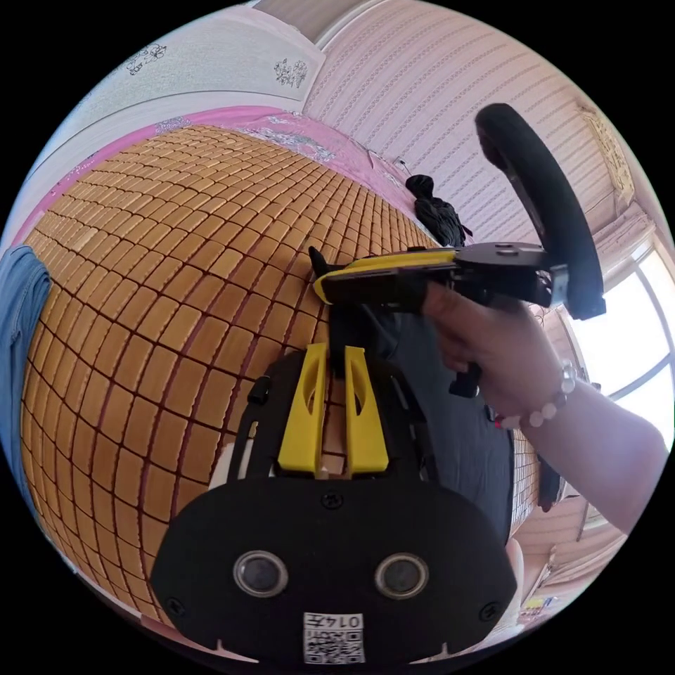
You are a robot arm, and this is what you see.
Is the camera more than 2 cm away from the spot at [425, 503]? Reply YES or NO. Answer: YES
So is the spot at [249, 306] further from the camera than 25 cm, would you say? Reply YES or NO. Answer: NO
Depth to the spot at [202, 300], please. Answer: The spot at [202, 300] lies at roughly 14.7 cm from the camera.
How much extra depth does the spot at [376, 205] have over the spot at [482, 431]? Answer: The difference in camera distance, the spot at [376, 205] minus the spot at [482, 431], is 14.4 cm.
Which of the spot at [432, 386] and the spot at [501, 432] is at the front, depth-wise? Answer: The spot at [432, 386] and the spot at [501, 432] differ in depth, and the closer of them is the spot at [432, 386].
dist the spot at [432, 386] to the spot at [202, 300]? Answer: The straight-line distance between the spot at [432, 386] and the spot at [202, 300] is 28.5 cm.
